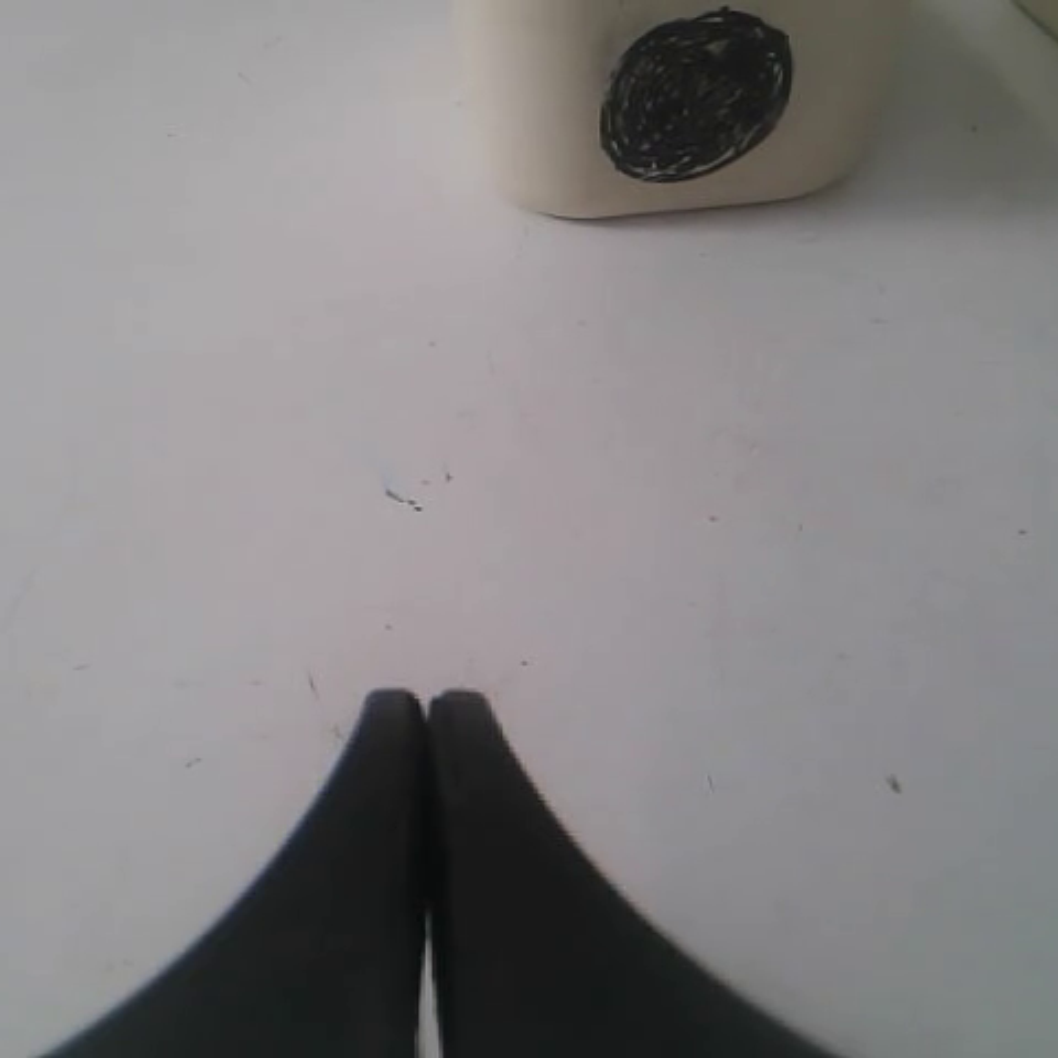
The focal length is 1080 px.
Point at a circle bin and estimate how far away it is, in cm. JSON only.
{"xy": [691, 100], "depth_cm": 38.0}
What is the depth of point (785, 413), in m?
0.339
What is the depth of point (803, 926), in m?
0.223
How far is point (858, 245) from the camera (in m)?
0.403
